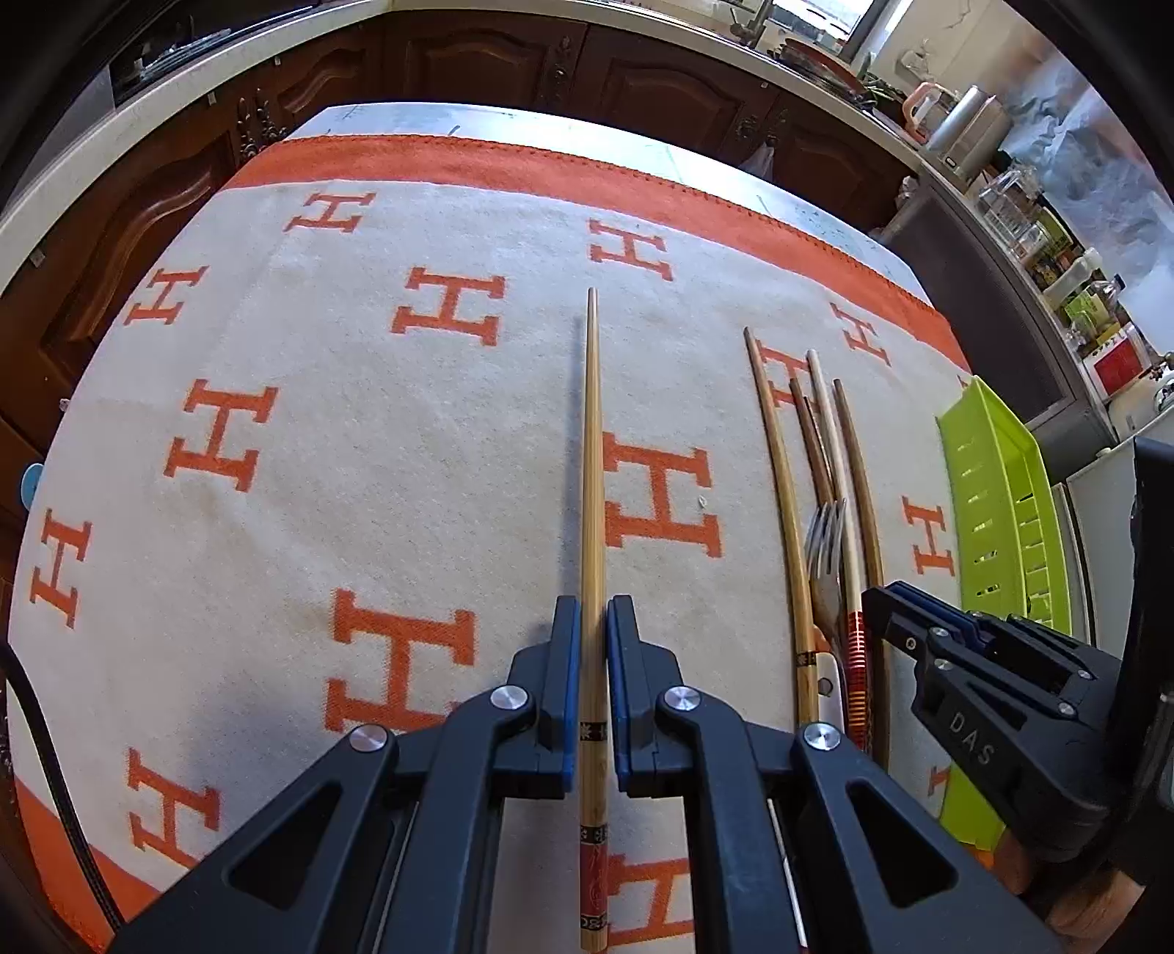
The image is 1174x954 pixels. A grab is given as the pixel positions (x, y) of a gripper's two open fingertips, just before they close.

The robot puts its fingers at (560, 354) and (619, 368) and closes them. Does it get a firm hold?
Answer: Yes

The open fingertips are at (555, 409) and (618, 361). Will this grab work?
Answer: No

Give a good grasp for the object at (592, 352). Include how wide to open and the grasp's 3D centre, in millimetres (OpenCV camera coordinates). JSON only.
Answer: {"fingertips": [[555, 376], [620, 390]], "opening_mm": 27, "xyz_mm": [2, -45, 175]}

